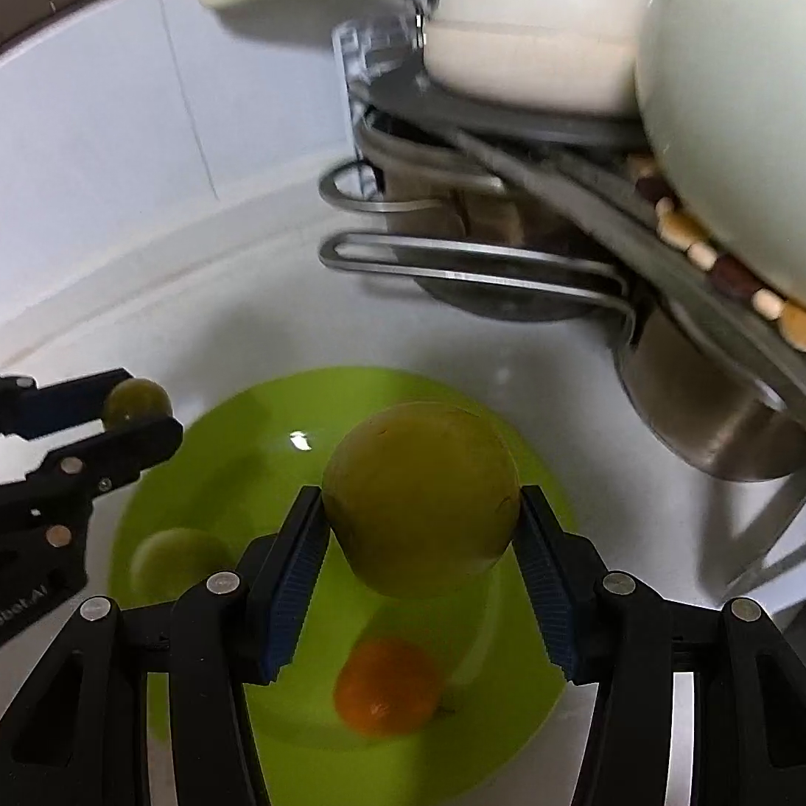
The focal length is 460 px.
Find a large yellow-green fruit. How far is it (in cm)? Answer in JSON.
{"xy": [419, 486], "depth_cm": 9.3}
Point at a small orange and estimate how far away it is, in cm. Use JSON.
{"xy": [386, 686], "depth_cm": 12.7}
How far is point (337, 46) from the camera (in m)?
0.26
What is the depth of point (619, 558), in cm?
18.8
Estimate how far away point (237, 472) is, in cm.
22.0
